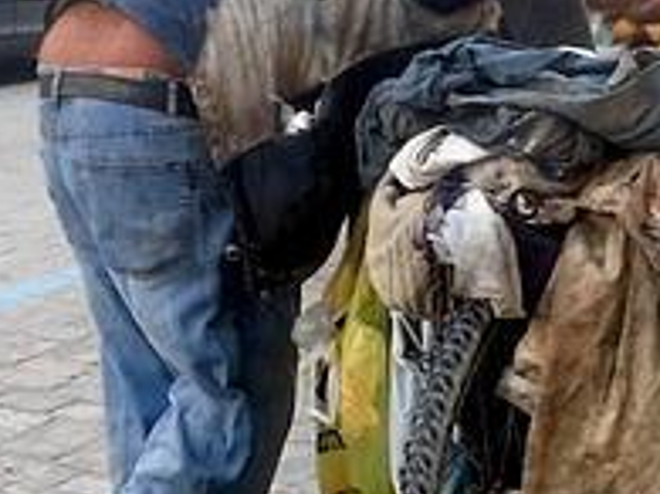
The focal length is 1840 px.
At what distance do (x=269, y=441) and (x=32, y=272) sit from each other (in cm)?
353

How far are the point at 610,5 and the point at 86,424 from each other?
2.28 meters

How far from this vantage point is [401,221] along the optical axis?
2.84 metres

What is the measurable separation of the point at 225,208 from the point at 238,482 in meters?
0.51

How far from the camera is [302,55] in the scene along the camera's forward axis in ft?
10.4

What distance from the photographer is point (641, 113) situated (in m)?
2.81

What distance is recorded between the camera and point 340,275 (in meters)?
3.22

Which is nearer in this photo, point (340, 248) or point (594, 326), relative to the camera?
point (594, 326)

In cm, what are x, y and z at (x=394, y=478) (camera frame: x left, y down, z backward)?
(-11, 39, -311)

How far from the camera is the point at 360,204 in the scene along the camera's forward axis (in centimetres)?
325

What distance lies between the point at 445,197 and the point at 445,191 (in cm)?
2

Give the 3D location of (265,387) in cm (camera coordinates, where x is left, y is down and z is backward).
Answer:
(12, 26, -338)

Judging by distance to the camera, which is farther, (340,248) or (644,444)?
(340,248)

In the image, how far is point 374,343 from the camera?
3089 millimetres

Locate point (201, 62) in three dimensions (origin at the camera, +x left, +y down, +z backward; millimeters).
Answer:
(214, -309, -3094)

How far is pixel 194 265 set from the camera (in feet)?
10.5

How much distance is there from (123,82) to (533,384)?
0.87 m

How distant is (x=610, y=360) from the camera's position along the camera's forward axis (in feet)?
9.38

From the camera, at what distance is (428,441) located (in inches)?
111

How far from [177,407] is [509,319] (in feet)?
2.27
